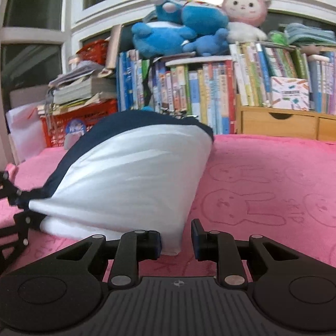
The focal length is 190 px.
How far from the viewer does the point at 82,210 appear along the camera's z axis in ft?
0.484

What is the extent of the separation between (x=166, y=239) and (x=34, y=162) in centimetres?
58.6

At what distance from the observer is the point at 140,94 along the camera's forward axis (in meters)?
0.551

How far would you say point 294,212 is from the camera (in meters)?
0.190

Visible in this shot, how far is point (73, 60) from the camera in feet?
1.731

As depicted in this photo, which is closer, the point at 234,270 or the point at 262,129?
the point at 234,270

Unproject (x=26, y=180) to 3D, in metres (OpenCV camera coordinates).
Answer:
(-0.341, 0.025, 0.376)

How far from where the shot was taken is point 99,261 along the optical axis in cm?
7.2

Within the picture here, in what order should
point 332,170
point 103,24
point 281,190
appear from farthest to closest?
point 103,24 → point 332,170 → point 281,190

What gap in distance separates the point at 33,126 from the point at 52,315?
30.89 inches

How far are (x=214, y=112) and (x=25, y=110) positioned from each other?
0.677m

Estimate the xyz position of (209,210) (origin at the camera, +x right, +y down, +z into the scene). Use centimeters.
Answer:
(4.8, 4.9, 21.8)

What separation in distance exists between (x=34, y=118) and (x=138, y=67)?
451 mm

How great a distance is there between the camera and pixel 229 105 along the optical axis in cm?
51.8

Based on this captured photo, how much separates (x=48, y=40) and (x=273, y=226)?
3.293 ft

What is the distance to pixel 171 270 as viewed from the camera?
5.59 inches

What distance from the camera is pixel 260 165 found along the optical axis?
0.321 meters

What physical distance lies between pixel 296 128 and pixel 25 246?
2.052 ft

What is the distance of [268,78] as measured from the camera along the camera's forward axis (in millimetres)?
486

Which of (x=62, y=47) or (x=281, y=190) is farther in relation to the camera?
(x=62, y=47)

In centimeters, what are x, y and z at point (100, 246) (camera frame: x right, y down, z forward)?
(-3.1, 3.4, 7.9)

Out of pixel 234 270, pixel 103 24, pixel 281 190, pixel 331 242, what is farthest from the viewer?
pixel 103 24

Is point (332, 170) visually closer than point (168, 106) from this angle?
Yes
